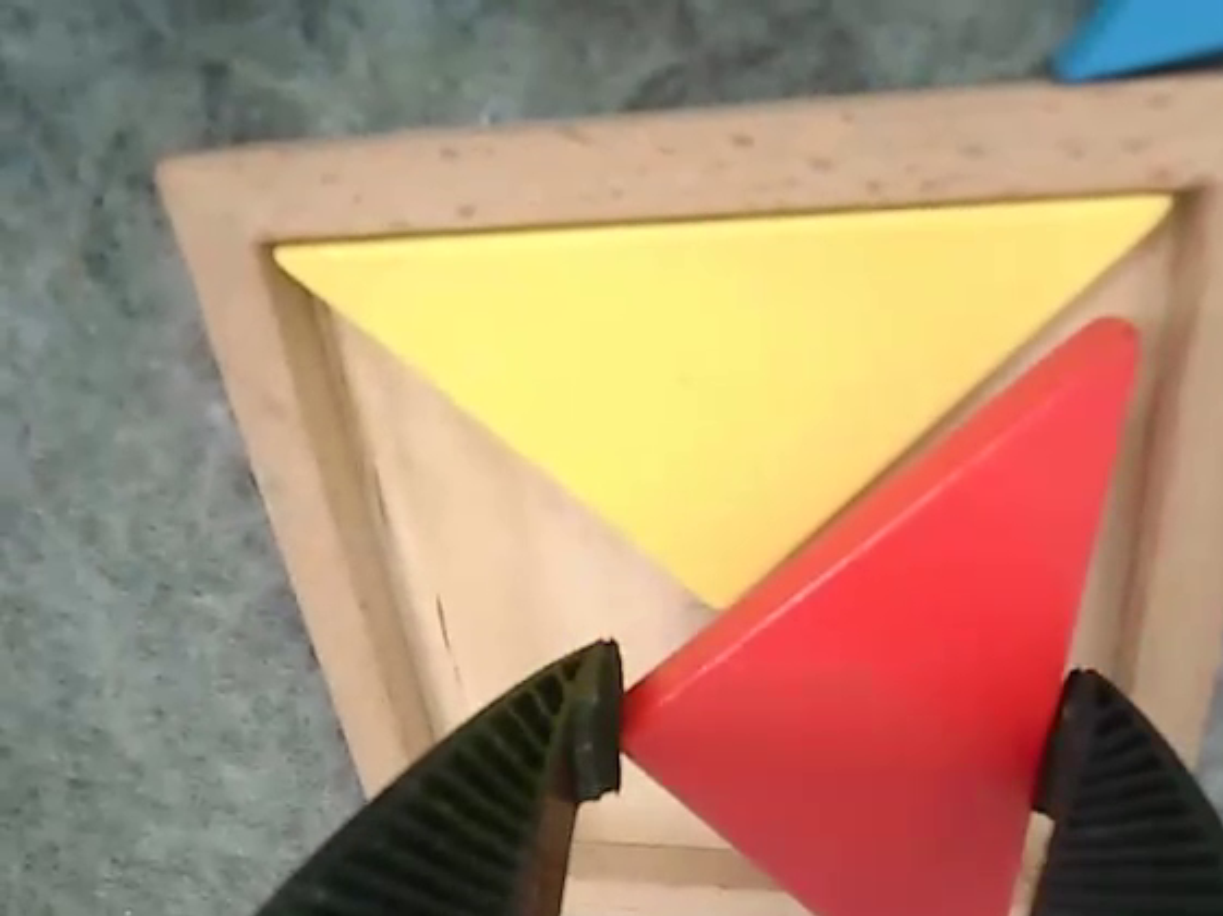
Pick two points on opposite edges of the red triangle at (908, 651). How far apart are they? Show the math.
Physical size ≈ 4.1 cm
Edge pixels: (728, 610), (1059, 687)
Size in the image = √((1059 - 728)² + (687 - 610)²) = 340 px
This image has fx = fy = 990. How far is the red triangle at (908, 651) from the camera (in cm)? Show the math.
Distance from the camera = focal length · physical size / size in the image = 990 · 4.1 / 340 = 11.9 cm
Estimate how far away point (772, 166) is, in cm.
12.5
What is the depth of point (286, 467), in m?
0.149
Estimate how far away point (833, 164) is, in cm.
12.4
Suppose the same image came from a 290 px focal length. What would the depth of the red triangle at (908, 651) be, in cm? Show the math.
Distance from the camera = focal length · physical size / size in the image = 290 · 4.1 / 340 = 3.5 cm
